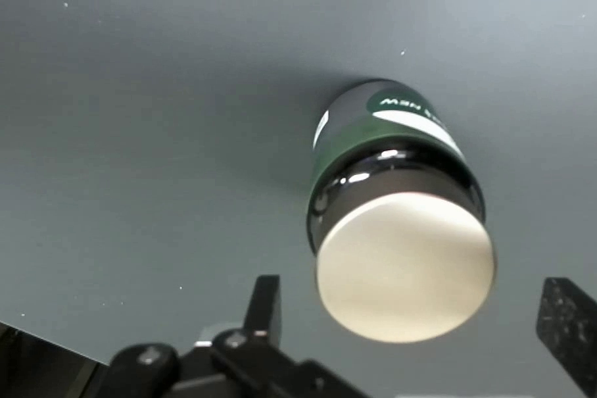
width of the bottle? Reply in plain English.
Best guess: 0.061 m.
